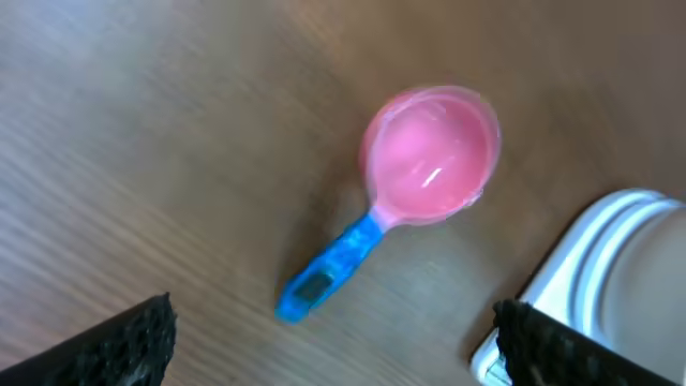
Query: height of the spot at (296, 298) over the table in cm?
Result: Its height is 1.5cm.
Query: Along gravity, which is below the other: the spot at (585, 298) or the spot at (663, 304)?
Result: It's the spot at (585, 298).
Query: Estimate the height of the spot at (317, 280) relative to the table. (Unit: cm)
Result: It's 2.2cm up.
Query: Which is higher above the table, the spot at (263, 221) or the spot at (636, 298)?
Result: It's the spot at (636, 298).
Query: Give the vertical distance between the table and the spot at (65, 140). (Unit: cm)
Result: It's 0.0cm up.
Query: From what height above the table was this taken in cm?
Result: It's 19.2cm up.
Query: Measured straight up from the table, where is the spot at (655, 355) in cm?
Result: It's 8.8cm up.
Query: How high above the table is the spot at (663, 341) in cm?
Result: Its height is 9.0cm.
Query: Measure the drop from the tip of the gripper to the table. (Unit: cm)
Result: The tips are 11.3cm up.
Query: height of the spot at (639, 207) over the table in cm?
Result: It's 3.5cm up.
